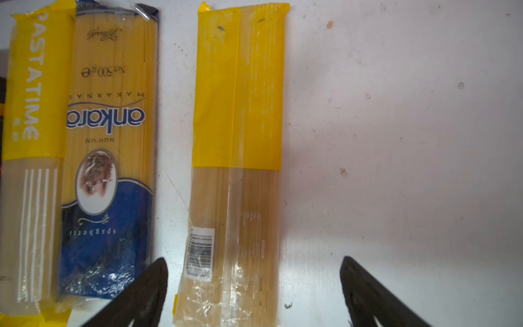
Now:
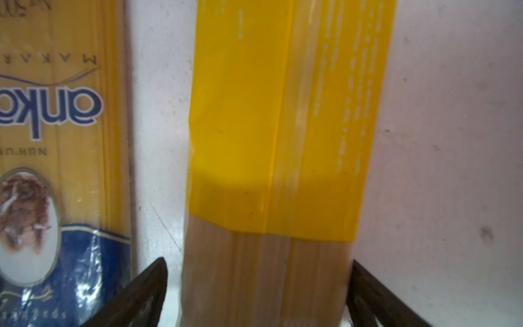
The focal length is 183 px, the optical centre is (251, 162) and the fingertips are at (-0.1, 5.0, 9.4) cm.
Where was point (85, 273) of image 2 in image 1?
[129, 206]
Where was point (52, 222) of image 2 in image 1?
[113, 177]
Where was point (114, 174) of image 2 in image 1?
[148, 152]
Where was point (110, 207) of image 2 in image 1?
[145, 170]
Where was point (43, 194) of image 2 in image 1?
[109, 162]
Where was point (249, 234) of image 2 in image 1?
[224, 167]
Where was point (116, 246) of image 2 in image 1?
[146, 192]
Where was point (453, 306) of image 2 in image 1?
[333, 215]
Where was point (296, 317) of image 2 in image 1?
[250, 210]
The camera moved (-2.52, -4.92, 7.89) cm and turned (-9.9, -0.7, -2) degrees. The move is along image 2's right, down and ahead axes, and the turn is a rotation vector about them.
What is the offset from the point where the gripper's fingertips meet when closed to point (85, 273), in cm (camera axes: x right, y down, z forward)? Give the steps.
In image 1: (129, 206)
Lens distortion: small
With the camera's turn undone = (129, 206) rotated by (9.9, 0.7, 2) degrees = (134, 169)
Shift in y = 169 - 273 = -104 px
Pixels from centre = 169 - 162 = 7 px
Depth = (focal length * move down - pixels from centre * move ahead) / shift = (183 * (-4.92) - 7 * 7.89) / (-104) = (-900.36 - 55.23) / (-104) = -955.59 / (-104) = 9.2 cm
Right of the camera ~ -8.3 cm
Down from the camera ~ 5.2 cm
Offset = (right, down, depth) - fingertips = (-8.3, 5.2, 9.2) - (-0.1, 5.0, 9.4) = (-8.2, 0.2, -0.2) cm
Would the fingertips close on that exact spot? no
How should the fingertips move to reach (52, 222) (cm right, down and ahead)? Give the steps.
In image 1: (113, 177)
Lens distortion: small
With the camera's turn undone = (113, 177) rotated by (9.9, 0.7, 2) degrees = (116, 141)
Shift in y = 141 - 222 = -81 px
Pixels from centre = 141 - 162 = -21 px
Depth = (focal length * move down - pixels from centre * move ahead) / shift = (183 * (-4.92) - (-21) * 7.89) / (-81) = (-900.36 - (-165.69)) / (-81) = -734.67 / (-81) = 9.1 cm
Right of the camera ~ -9.9 cm
Down from the camera ~ 2.8 cm
Offset = (right, down, depth) - fingertips = (-9.9, 2.8, 9.1) - (-0.1, 5.0, 9.4) = (-9.8, -2.2, -0.3) cm
Would the fingertips close on that exact spot? no
